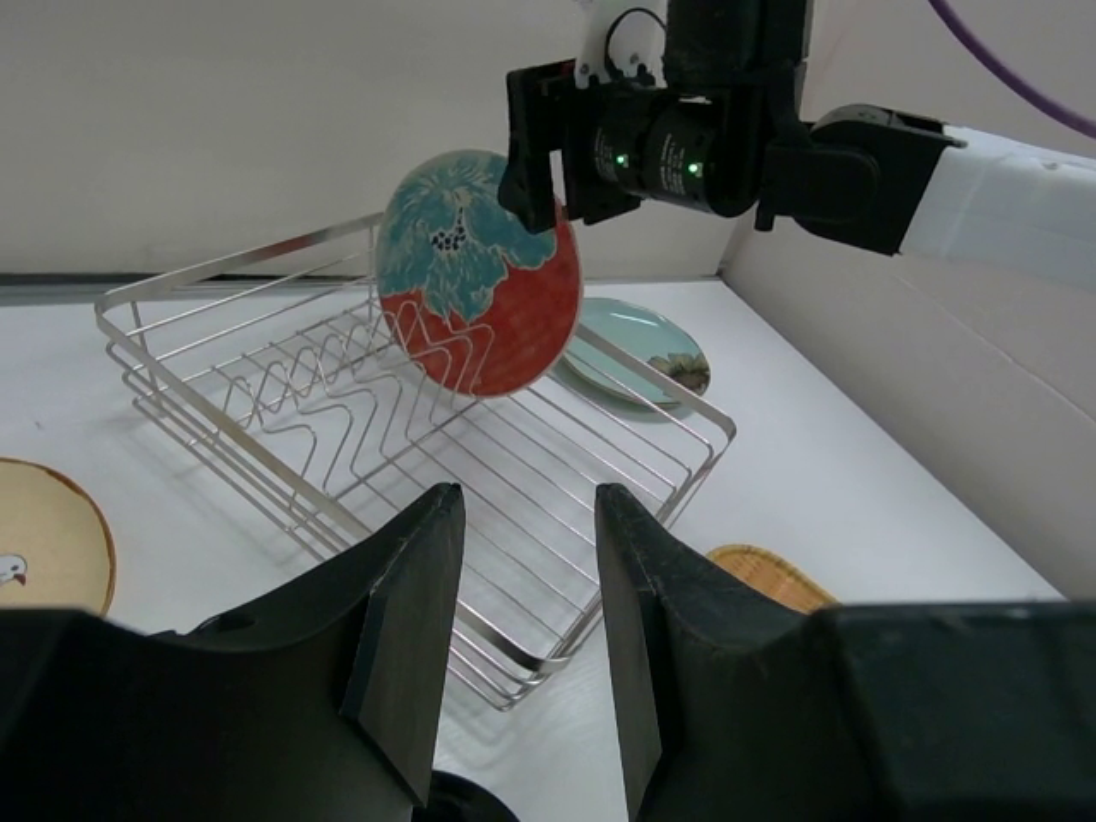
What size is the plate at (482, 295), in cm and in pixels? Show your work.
True span ≈ 20.8 cm
Edges: (455, 153), (500, 394)
Apparent span = √((500 − 455)² + (394 − 153)²) = 245 px
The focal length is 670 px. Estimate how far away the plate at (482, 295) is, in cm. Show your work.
Depth = focal length × true span ÷ apparent span = 670 × 20.8 ÷ 245 = 56.9 cm
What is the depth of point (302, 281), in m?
0.726
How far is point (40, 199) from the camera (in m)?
0.568
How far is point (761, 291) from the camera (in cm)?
105.4
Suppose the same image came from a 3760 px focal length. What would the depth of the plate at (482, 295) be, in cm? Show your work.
Depth = focal length × true span ÷ apparent span = 3760 × 20.8 ÷ 245 = 319.2 cm
